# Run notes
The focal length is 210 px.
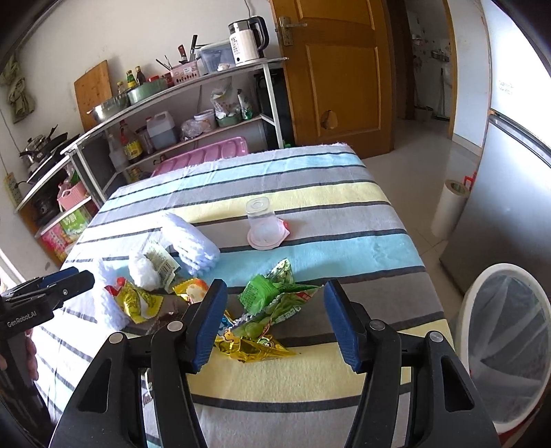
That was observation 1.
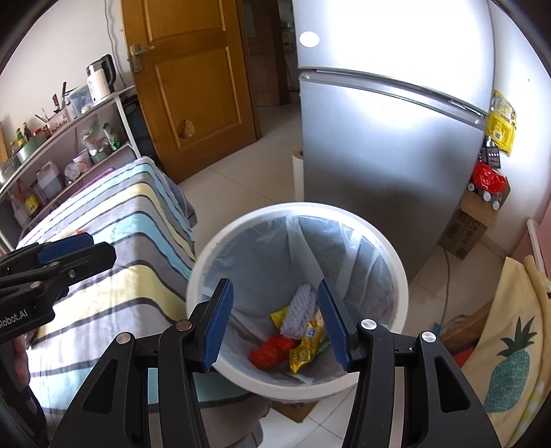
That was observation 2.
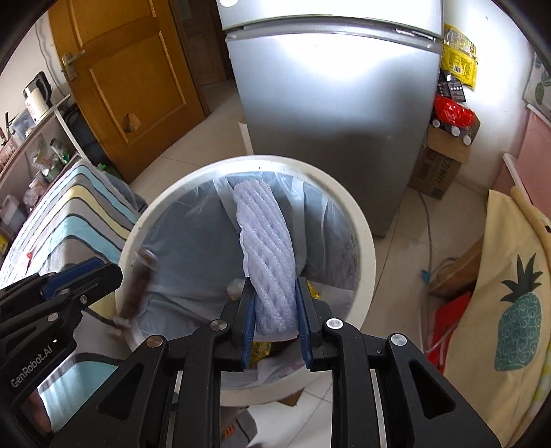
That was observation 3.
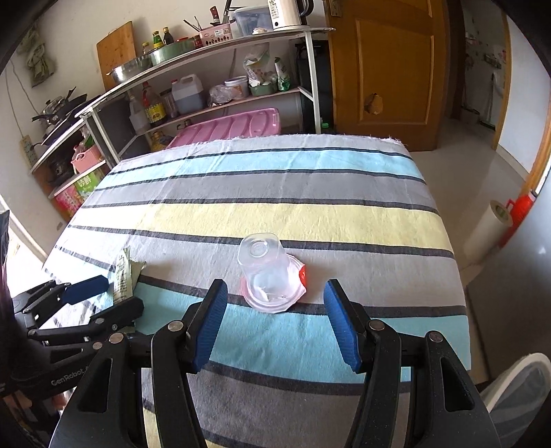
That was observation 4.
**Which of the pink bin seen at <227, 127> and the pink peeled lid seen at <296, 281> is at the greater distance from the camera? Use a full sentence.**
Between the pink bin seen at <227, 127> and the pink peeled lid seen at <296, 281>, the object deeper in the scene is the pink bin.

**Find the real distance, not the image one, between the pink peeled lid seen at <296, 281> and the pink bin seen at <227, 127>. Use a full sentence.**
Going straight from the pink peeled lid seen at <296, 281> to the pink bin seen at <227, 127> covers 35.3 in.

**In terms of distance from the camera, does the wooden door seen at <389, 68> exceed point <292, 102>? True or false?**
false

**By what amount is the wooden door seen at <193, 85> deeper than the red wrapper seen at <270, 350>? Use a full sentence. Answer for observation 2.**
The wooden door seen at <193, 85> sits deeper in the scene than the red wrapper seen at <270, 350>, by 28.3 in.

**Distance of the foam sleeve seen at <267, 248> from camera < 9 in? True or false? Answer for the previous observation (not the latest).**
true

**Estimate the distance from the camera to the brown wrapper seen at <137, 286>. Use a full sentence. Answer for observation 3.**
The depth of the brown wrapper seen at <137, 286> is 7.1 in.

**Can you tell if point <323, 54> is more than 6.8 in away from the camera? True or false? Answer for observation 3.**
true

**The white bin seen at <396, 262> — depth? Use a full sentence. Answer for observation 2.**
The range from the camera to the white bin seen at <396, 262> is 8.2 in.

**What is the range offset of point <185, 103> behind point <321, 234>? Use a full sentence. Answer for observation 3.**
The difference in camera distance, point <185, 103> minus point <321, 234>, is 37.1 in.

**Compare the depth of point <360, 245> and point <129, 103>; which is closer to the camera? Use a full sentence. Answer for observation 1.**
Checking point <360, 245> against point <129, 103>, the one with less depth is point <360, 245>.

